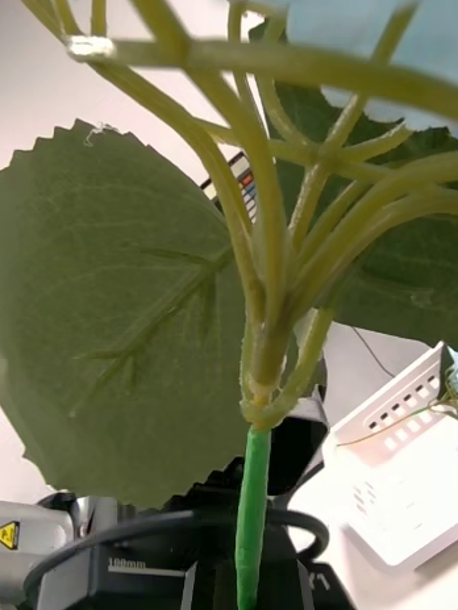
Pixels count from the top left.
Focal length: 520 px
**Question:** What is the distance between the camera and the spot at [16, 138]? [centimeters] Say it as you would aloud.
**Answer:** two hundred twenty-three centimetres

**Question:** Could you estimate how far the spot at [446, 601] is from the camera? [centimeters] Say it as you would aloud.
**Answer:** fifty-nine centimetres

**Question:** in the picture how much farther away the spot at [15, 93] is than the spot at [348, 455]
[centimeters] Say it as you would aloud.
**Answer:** one hundred thirty-six centimetres

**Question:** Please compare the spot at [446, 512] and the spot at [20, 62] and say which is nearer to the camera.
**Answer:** the spot at [446, 512]

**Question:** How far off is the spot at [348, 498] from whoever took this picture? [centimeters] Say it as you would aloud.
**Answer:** seventy-three centimetres

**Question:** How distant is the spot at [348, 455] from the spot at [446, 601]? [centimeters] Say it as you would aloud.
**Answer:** twenty-nine centimetres

